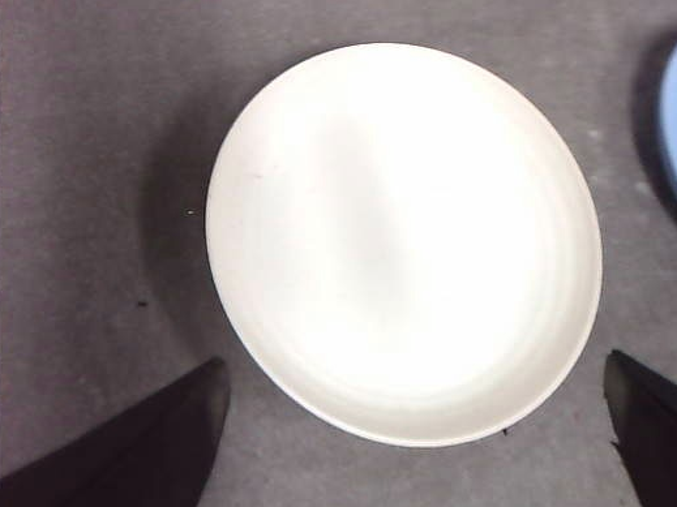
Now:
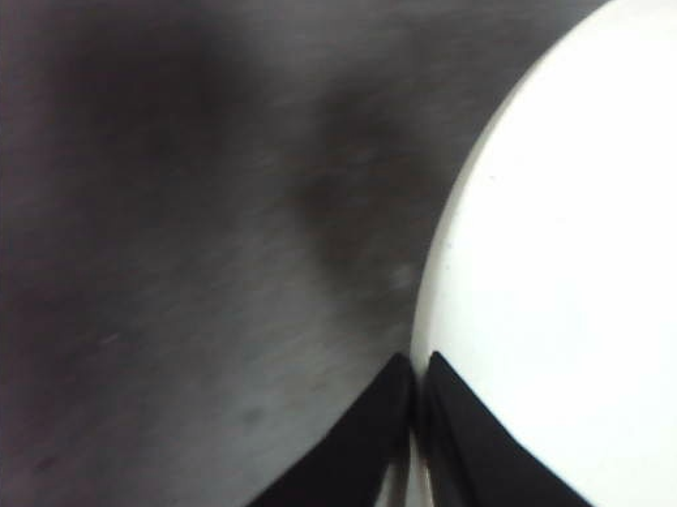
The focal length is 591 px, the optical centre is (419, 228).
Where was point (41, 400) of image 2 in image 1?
[131, 259]
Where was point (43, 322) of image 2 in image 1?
[133, 199]
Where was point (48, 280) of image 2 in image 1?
[136, 168]
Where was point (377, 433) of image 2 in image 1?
on the gripper
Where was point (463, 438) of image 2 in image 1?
on the gripper
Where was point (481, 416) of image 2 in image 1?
on the gripper
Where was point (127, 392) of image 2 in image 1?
[199, 257]
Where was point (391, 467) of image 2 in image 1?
on the gripper
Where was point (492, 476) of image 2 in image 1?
on the gripper
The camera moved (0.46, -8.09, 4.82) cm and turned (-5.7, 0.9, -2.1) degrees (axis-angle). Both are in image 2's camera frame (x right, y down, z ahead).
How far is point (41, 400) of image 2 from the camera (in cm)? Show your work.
Match in image 1: (131, 259)
Lens distortion: small
Corrected for the turn = (131, 259) rotated by (5.7, -0.9, 2.1) degrees = (119, 189)
Shift in y = 189 - 400 = -211 px
Pixels from centre = 189 - 228 = -39 px
Depth = (focal length · move down - pixels from centre · move ahead) / shift = (591 · (-8.09) - (-39) · 4.82) / (-211) = (-4781.19 - (-187.98)) / (-211) = -4593.21 / (-211) = 21.8 cm
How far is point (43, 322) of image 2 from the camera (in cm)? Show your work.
Match in image 1: (133, 199)
Lens distortion: small
Corrected for the turn = (133, 199) rotated by (5.7, -0.9, 2.1) degrees = (121, 128)
Shift in y = 128 - 322 = -194 px
Pixels from centre = 128 - 228 = -100 px
Depth = (focal length · move down - pixels from centre · move ahead) / shift = (591 · (-8.09) - (-100) · 4.82) / (-194) = (-4781.19 - (-482)) / (-194) = -4299.19 / (-194) = 22.2 cm
